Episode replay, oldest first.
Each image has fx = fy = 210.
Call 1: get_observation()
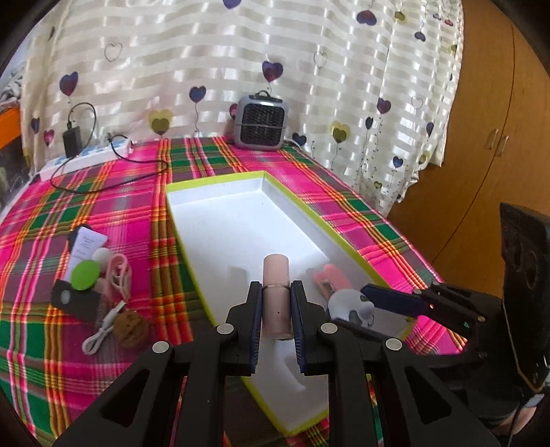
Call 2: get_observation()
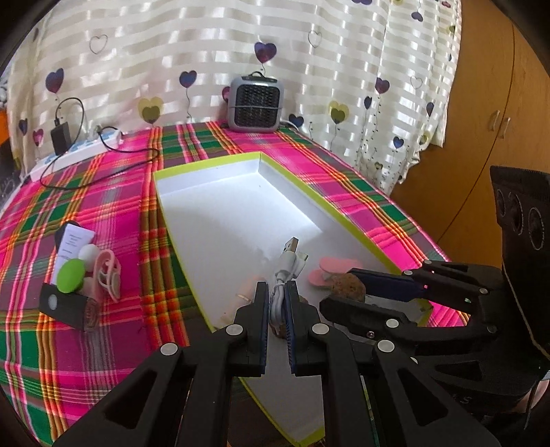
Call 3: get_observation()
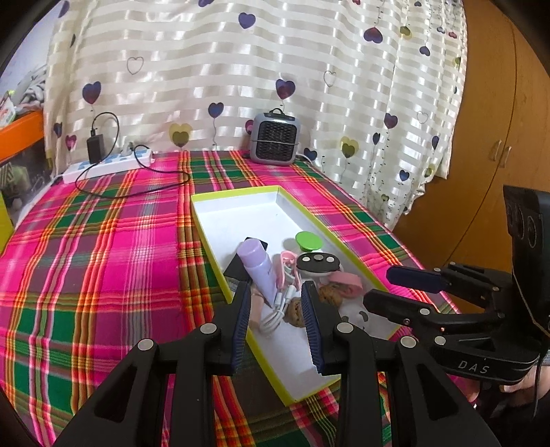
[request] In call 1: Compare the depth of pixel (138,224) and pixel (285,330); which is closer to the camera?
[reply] pixel (285,330)
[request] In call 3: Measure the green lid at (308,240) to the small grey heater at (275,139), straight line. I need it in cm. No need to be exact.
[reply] 33 centimeters
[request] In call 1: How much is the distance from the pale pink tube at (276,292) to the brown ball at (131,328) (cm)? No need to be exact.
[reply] 11 centimeters
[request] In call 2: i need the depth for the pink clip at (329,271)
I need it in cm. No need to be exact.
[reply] 16 centimeters
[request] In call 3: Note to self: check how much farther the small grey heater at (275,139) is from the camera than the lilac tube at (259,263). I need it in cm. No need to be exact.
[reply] 30 centimeters
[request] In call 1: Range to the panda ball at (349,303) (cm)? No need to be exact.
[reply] 14 centimeters
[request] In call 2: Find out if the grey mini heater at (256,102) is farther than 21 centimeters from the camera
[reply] yes
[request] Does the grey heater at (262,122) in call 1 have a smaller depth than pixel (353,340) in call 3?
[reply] no
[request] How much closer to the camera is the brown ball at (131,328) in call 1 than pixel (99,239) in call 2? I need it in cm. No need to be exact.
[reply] 5 centimeters
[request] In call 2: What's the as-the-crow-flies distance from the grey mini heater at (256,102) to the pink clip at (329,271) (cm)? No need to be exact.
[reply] 39 centimeters
